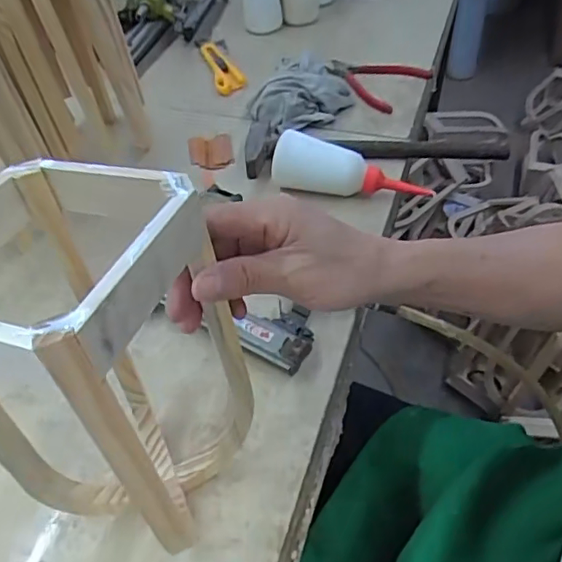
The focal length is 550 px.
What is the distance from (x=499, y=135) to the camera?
152.0cm

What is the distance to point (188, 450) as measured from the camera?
0.449 m

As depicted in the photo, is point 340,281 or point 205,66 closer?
point 340,281

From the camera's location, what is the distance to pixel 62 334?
8.14 inches

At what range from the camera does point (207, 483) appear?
0.426 meters

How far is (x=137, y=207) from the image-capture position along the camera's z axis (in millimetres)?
306

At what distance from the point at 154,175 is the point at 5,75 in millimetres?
389

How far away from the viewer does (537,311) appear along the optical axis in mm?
379

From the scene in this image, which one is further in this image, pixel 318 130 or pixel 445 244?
pixel 318 130

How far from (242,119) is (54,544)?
55.1 centimetres

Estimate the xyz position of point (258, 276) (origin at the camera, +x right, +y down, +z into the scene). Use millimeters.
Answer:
(-12, -2, 300)

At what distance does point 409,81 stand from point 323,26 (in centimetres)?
23.6

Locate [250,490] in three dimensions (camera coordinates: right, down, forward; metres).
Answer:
(-0.024, 0.159, 0.420)

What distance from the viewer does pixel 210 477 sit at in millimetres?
427

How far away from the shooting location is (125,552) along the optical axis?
0.398 meters

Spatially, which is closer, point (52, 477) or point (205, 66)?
point (52, 477)

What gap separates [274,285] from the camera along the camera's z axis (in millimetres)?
299

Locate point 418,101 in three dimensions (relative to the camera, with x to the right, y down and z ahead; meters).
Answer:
(0.185, -0.241, 0.741)

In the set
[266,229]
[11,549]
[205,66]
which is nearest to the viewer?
[266,229]

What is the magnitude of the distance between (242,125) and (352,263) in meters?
0.484

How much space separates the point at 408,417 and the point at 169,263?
1.358 feet

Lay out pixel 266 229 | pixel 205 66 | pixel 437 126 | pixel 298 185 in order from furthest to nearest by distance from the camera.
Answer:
pixel 437 126, pixel 205 66, pixel 298 185, pixel 266 229

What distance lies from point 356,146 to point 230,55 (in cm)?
33.7
